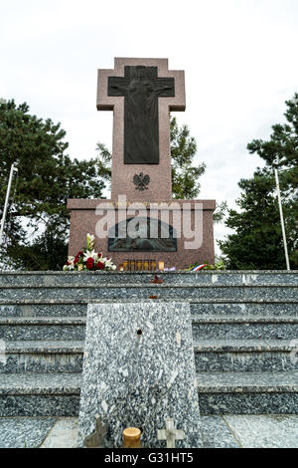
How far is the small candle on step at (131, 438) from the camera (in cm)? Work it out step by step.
Opposite edges: (131, 427), (131, 447)
True size ~ 8.3 cm
Size in the image = 447 - 427 = 20 px
Focal length ~ 290 px
Distance from the camera = focal length * true size / size in the image = 290 * 8.3 / 20 = 120.3 cm
